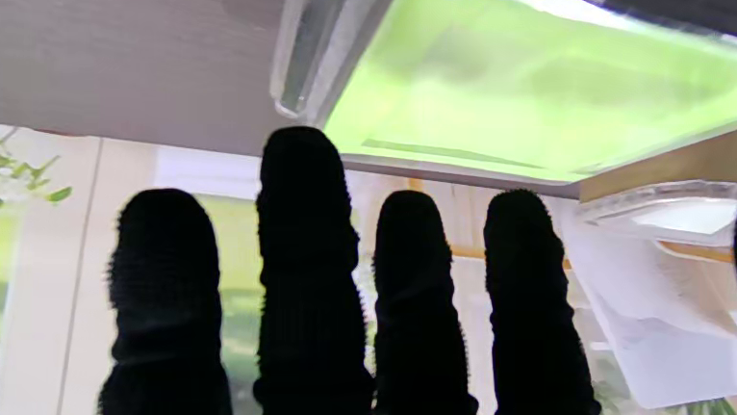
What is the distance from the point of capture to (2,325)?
381 mm

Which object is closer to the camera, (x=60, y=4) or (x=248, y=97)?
(x=60, y=4)

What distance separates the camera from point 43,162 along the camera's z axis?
1.345ft

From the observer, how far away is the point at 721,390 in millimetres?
514

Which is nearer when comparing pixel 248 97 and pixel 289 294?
pixel 289 294

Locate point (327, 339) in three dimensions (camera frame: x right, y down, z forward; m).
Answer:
(-0.007, 0.024, 0.094)

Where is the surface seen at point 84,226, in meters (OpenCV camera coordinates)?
(-0.212, 0.015, 0.408)

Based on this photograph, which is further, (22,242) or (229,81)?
(22,242)

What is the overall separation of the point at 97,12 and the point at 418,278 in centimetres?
19.5

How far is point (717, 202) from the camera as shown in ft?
0.904

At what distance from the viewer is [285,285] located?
0.093m

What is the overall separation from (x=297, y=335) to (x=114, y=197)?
1.220 feet

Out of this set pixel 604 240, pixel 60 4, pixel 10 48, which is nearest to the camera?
pixel 60 4

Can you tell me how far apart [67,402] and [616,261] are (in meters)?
0.497

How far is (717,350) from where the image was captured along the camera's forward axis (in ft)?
1.748

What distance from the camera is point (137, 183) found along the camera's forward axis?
423 mm

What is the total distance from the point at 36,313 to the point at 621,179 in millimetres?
406

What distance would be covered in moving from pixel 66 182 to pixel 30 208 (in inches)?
1.19

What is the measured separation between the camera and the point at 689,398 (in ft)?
1.618

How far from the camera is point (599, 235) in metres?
0.529

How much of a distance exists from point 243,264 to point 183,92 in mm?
170

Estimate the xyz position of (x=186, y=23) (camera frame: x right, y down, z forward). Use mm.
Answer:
(-76, -77, 229)

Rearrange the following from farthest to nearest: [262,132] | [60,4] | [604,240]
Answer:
[604,240]
[262,132]
[60,4]
